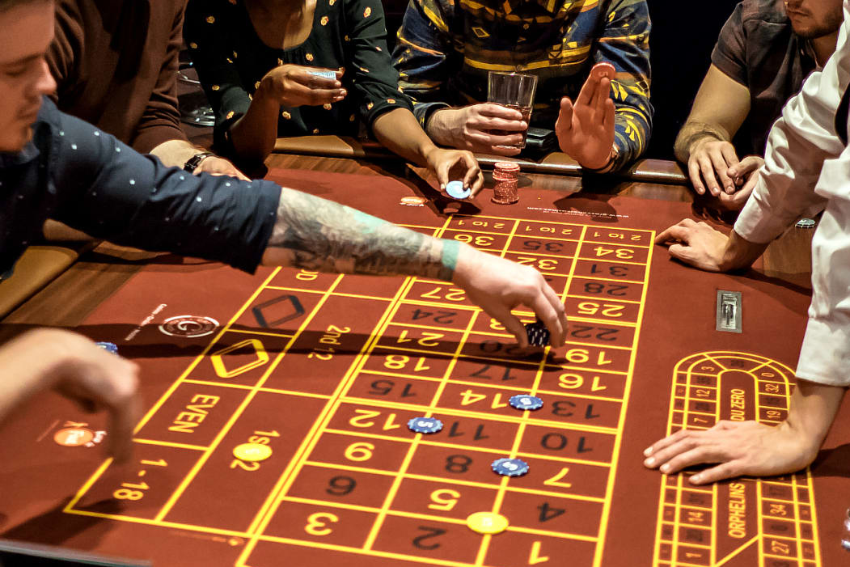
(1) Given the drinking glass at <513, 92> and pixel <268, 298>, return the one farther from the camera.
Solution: The drinking glass at <513, 92>, I'd say.
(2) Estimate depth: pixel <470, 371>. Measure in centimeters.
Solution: Approximately 174.9 cm.
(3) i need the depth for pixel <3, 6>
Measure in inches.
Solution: I'd estimate 58.0 in.
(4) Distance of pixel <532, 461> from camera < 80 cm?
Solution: no
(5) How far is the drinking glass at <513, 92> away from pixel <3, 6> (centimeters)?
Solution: Close to 107.2 cm.
